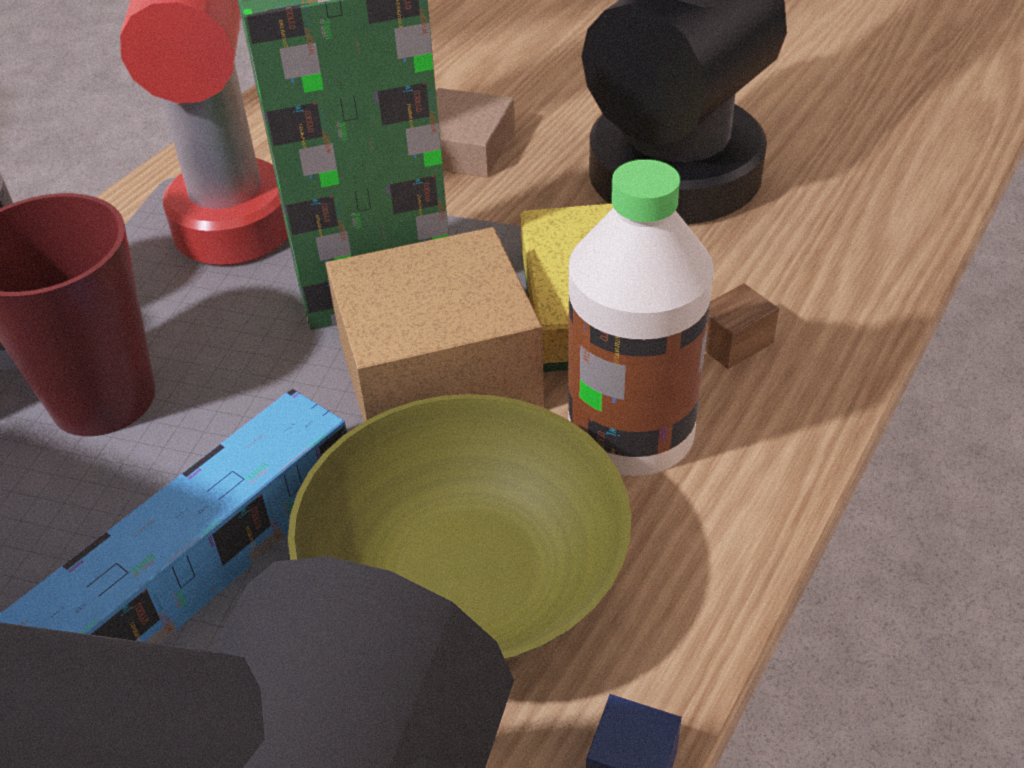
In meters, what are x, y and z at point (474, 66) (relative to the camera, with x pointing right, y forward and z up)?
(-0.030, 0.915, 0.254)

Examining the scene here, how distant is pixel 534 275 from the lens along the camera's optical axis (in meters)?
0.668

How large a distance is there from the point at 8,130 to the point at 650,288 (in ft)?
7.248

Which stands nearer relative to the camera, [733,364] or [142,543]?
[142,543]

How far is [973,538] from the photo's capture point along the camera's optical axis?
5.084ft

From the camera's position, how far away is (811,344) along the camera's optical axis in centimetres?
67.2

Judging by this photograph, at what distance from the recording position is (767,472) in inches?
23.75

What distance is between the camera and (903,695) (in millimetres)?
1386

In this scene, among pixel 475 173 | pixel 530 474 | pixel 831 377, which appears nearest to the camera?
pixel 530 474

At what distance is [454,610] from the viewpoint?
1.203 feet

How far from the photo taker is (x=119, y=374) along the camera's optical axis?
0.613 meters

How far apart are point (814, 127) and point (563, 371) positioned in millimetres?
315

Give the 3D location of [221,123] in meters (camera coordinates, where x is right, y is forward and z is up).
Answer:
(-0.175, 0.688, 0.157)

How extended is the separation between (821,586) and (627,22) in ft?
3.309

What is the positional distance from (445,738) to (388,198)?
369 millimetres

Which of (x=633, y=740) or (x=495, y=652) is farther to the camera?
(x=633, y=740)

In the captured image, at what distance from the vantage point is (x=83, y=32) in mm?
2667
